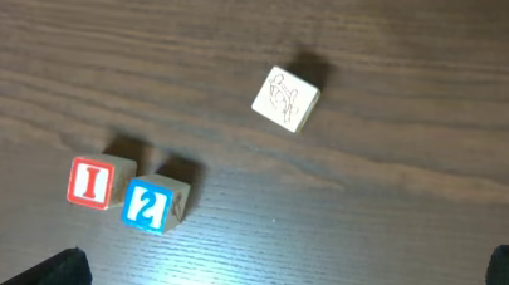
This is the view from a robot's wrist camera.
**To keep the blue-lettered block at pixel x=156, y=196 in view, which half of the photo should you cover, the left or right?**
right

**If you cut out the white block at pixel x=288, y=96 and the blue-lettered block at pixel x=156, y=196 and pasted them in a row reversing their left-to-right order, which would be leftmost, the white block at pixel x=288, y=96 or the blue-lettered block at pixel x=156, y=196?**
the white block

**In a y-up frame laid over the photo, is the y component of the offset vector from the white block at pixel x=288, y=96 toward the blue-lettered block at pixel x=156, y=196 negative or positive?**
negative

